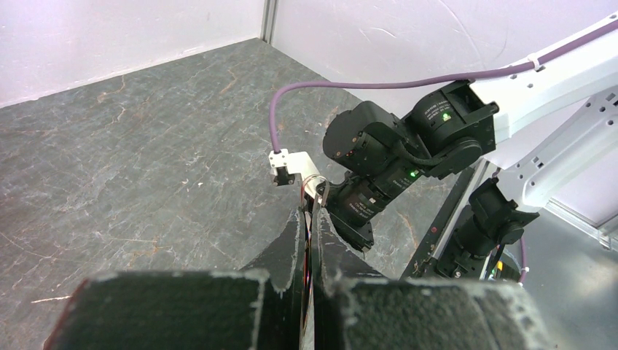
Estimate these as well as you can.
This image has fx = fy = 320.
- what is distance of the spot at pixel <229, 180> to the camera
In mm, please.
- about 553 millimeters
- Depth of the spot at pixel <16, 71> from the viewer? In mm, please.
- about 544 millimeters
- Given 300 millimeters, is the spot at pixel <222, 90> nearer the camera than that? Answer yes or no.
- no
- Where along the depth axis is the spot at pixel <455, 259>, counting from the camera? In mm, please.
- about 530 millimeters
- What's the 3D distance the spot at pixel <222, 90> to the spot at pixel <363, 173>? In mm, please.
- about 518 millimeters
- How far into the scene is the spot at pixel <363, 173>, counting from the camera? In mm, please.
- about 331 millimeters
